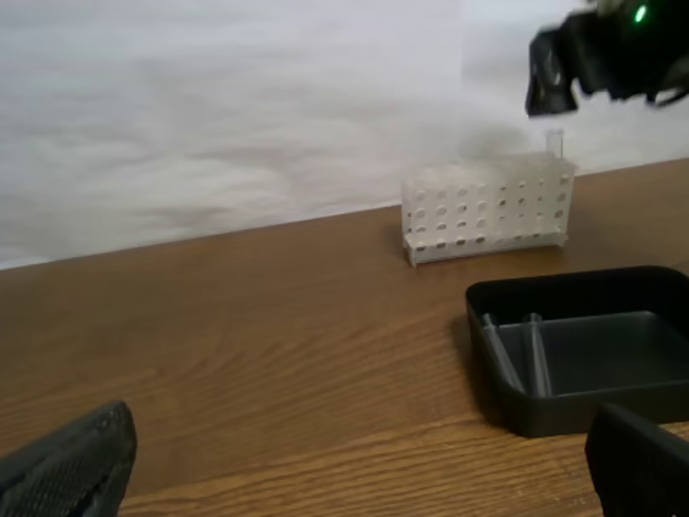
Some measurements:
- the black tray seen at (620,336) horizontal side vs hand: Right.
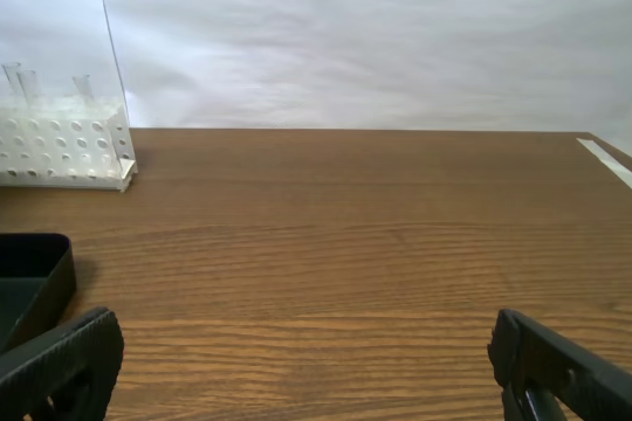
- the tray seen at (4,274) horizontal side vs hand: Left.
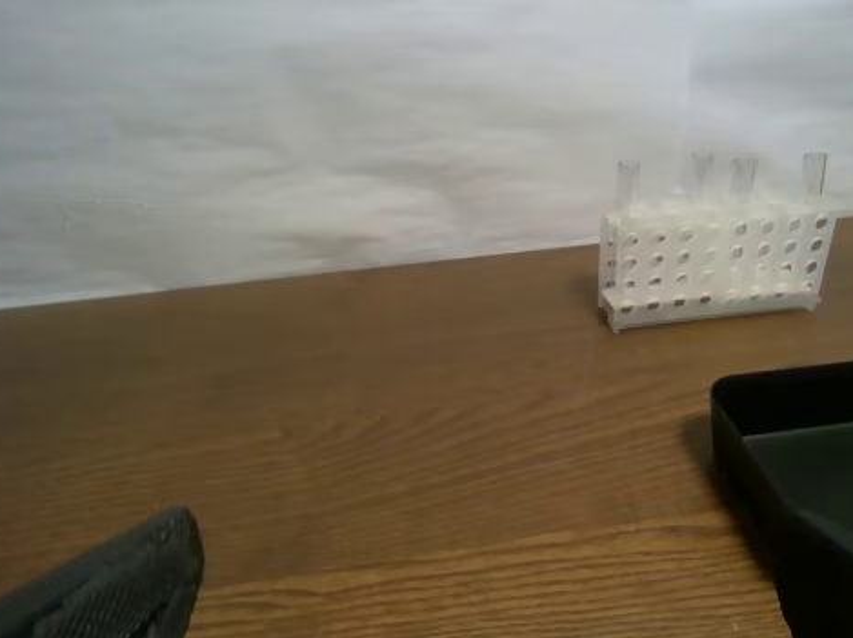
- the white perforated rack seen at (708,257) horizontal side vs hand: Right.
